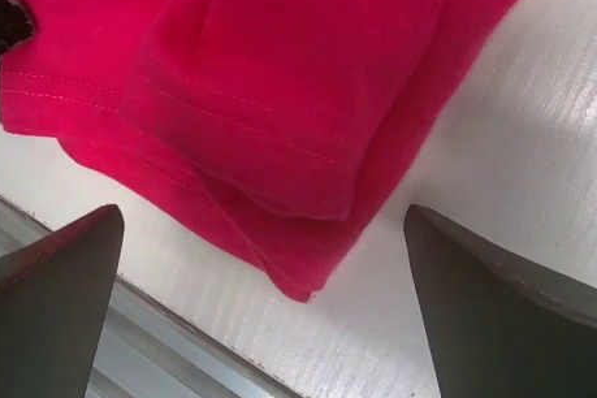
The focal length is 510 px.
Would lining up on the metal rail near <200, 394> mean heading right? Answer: no
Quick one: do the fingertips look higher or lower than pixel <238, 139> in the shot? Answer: lower
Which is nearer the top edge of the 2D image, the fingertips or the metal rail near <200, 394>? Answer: the fingertips
